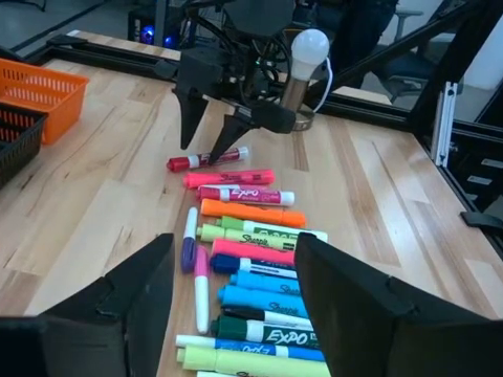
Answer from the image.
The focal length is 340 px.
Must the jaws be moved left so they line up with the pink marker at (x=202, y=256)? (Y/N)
Y
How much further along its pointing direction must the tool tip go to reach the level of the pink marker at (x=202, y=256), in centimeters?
About 19.2 centimeters.
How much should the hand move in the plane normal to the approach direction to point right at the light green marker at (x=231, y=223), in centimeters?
The gripper should go 1.5 centimeters to the right and 10.2 centimeters down.
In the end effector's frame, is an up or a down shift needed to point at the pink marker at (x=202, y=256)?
For pointing at the pink marker at (x=202, y=256), the required vertical shift in the gripper's frame is down.
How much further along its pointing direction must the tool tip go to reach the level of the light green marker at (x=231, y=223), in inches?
About 9.3 inches along the axis.
